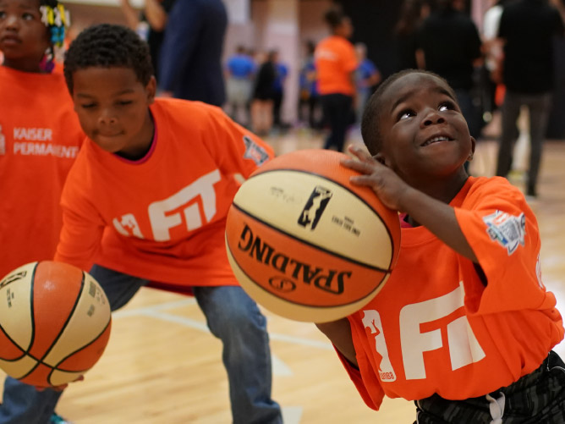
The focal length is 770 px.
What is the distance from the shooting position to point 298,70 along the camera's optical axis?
22.0 meters

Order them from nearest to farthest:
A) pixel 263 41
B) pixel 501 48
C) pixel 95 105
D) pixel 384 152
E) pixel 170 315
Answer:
pixel 384 152
pixel 95 105
pixel 170 315
pixel 501 48
pixel 263 41

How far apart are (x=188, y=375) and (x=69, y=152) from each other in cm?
104

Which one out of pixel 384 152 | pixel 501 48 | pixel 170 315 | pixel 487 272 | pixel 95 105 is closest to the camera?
pixel 487 272

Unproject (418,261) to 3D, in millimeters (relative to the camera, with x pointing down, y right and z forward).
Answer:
(106, 288, 1649)

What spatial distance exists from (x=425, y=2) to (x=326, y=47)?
131 cm

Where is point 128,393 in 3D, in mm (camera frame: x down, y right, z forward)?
(675, -572, 2872)

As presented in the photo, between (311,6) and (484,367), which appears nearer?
(484,367)

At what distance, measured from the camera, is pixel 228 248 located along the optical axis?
157 cm

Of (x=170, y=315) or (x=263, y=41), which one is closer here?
(x=170, y=315)

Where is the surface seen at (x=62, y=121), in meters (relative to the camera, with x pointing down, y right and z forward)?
(-0.30, -0.74, 2.57)

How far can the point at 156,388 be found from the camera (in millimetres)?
2923

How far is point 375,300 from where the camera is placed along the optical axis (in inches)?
66.7

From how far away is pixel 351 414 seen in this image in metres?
2.65

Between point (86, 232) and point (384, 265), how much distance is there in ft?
3.69

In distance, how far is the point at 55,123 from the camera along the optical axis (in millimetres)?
2557

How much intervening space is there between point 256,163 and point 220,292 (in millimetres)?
416

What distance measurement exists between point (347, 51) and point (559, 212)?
286 cm

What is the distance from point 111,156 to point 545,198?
257 inches

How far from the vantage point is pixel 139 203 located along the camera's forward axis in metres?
2.31

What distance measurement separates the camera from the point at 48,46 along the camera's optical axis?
2.66m

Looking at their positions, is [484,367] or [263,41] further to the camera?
[263,41]

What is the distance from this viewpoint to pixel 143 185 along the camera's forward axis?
2.31 metres
